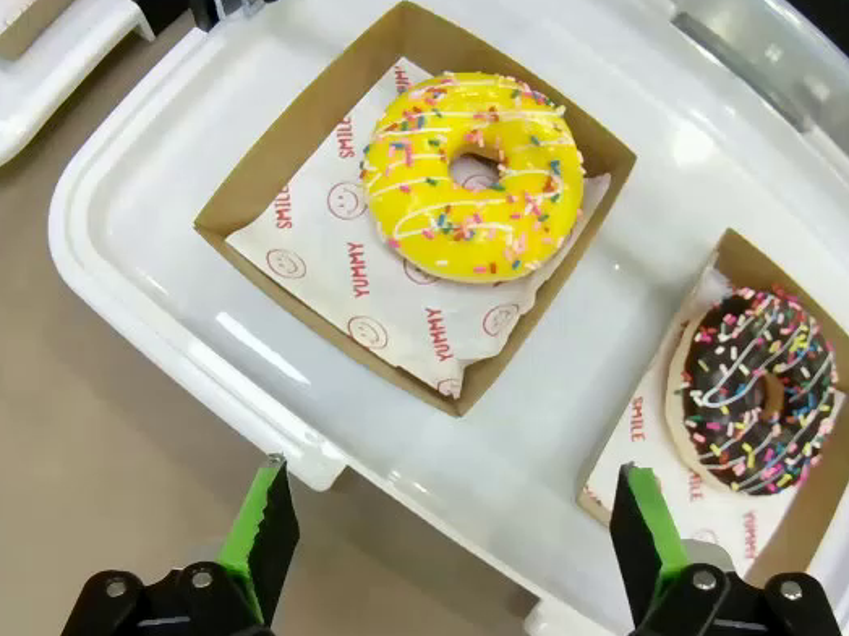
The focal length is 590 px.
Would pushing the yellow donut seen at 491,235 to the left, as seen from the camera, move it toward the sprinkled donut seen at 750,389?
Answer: no
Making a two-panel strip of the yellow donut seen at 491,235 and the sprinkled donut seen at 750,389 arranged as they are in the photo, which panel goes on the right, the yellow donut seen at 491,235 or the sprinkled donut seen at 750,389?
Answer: the sprinkled donut
